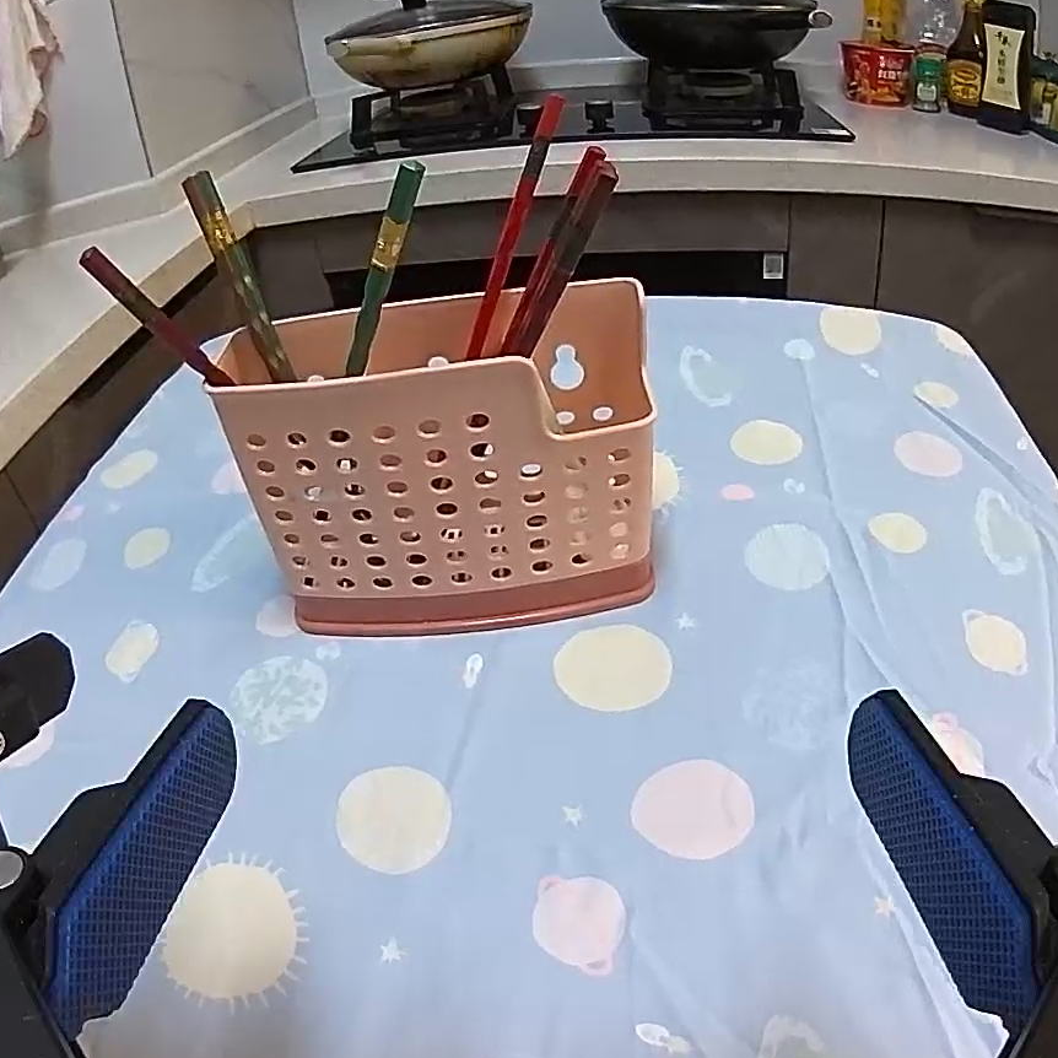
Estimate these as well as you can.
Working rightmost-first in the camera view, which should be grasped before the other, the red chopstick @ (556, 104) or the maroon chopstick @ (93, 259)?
The red chopstick

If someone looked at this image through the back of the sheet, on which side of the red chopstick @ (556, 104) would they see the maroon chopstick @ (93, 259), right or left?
Right

